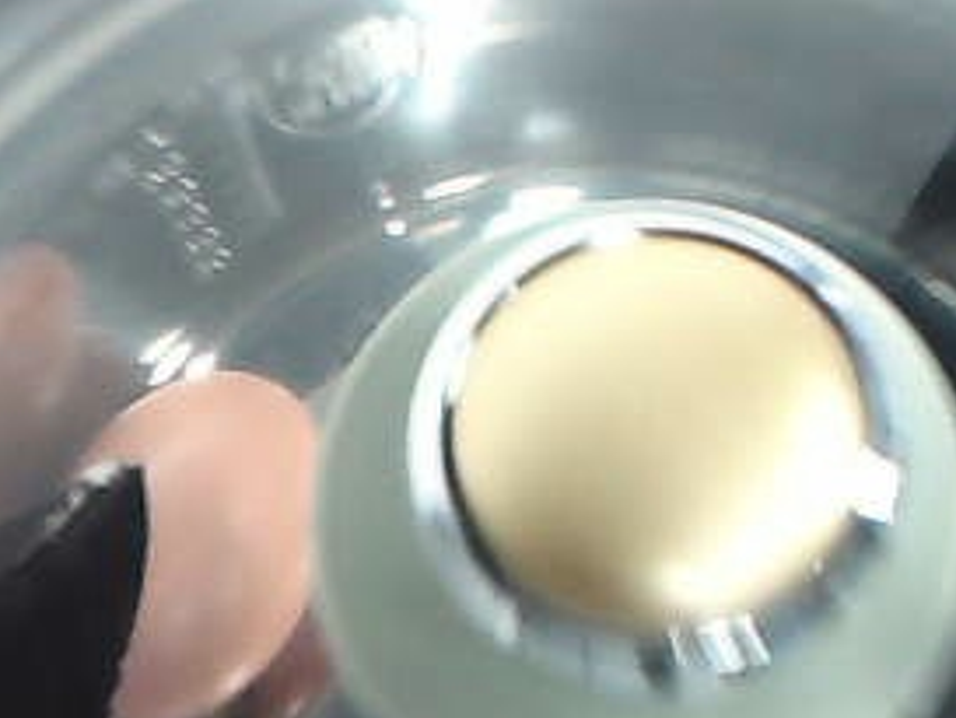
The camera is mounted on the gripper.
In terms of distance from the viewer, the round sage-green knob is, compared with the small reddish-brown egg, closer.
With respect to the round sage-green knob, the small reddish-brown egg is positioned to the left in the frame.
